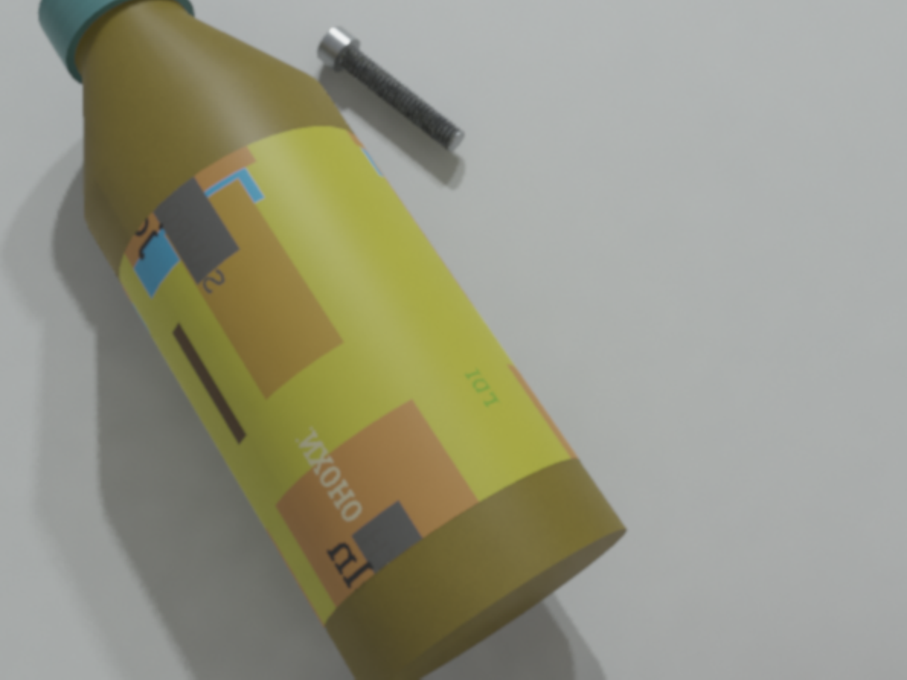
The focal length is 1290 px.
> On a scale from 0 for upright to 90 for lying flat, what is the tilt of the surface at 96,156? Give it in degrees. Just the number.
37
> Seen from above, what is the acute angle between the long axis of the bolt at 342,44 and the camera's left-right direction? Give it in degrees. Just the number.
41
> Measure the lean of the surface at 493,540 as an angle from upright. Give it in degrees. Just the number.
85
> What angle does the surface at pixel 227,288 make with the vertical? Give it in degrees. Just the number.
65
